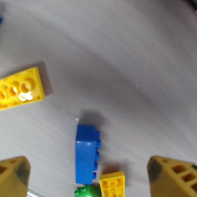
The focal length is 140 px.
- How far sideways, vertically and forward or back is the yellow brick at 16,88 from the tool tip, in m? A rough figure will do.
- 0.08 m to the left / 0.04 m up / 0.05 m forward
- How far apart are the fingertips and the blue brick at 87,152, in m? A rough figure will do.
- 0.03 m
